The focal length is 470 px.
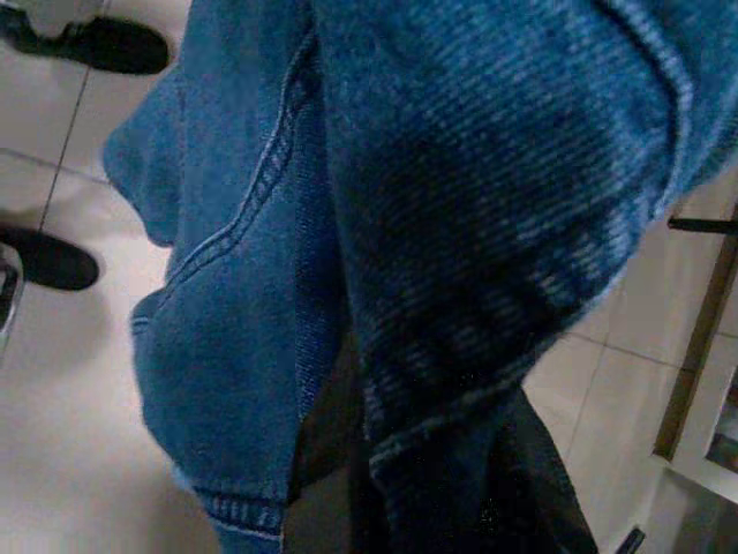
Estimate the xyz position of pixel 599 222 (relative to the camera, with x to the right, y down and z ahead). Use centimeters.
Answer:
(2.9, -0.6, 5.6)

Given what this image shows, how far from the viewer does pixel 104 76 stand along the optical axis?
0.581 m

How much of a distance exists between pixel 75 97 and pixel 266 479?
633 mm

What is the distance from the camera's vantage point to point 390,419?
0.060 metres

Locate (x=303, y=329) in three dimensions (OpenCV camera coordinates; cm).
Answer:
(-1.3, 1.2, 10.0)

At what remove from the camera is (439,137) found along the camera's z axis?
2.21 inches

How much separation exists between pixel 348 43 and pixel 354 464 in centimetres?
5.5

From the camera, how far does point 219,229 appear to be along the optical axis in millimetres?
121

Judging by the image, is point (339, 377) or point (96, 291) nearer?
point (339, 377)

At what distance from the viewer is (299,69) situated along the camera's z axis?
9.6 centimetres

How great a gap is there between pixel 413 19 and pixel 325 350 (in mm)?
65

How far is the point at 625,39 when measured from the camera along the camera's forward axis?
5.5 centimetres

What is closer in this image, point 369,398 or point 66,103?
point 369,398

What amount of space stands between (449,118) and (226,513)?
0.106 m

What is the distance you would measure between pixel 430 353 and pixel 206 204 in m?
0.094

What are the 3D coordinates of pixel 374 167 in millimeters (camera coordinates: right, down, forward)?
(1, -14, 60)

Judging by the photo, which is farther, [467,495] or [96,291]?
[96,291]

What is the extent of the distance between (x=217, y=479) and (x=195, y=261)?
0.057 meters

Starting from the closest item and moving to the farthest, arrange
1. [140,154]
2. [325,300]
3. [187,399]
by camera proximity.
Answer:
1. [325,300]
2. [187,399]
3. [140,154]

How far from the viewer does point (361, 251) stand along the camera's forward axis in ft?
0.206

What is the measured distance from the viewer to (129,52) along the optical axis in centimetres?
58.6

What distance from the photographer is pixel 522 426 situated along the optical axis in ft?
0.221

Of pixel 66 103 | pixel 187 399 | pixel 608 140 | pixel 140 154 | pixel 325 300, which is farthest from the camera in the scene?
pixel 66 103
